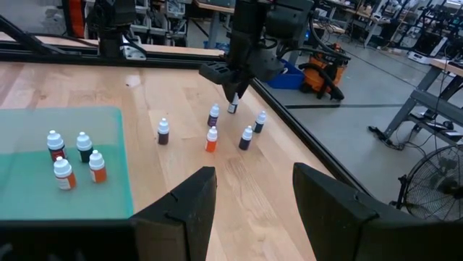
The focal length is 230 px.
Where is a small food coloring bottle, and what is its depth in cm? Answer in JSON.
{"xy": [211, 138], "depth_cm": 40.2}
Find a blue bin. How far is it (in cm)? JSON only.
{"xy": [288, 80], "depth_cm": 278.2}
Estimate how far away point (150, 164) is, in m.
0.36
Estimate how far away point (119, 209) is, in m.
0.29
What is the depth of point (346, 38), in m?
5.75
